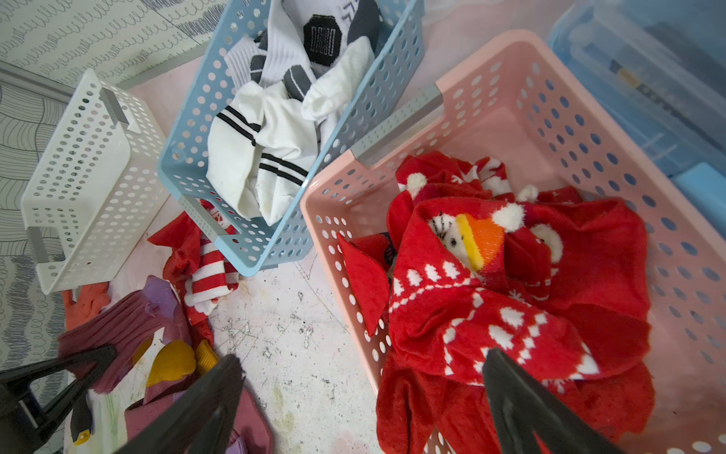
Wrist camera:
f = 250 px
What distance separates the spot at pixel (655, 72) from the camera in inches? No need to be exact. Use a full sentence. From the lens, the spot at pixel (655, 72) is about 6 inches away.
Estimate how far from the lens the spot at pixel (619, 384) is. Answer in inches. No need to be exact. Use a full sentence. The depth of the spot at pixel (619, 384) is 7 inches.
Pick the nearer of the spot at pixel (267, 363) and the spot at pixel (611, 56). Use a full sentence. Of the spot at pixel (267, 363) and the spot at pixel (611, 56), the lower depth value goes to the spot at pixel (611, 56).
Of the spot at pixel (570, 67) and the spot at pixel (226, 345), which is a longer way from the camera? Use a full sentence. Of the two, the spot at pixel (570, 67) and the spot at pixel (226, 345), the farther is the spot at pixel (226, 345).
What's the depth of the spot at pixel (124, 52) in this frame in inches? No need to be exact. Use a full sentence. In camera coordinates, the spot at pixel (124, 52) has a depth of 19 inches.
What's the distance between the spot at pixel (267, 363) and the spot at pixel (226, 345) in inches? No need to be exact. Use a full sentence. The spot at pixel (267, 363) and the spot at pixel (226, 345) sit about 3 inches from each other.
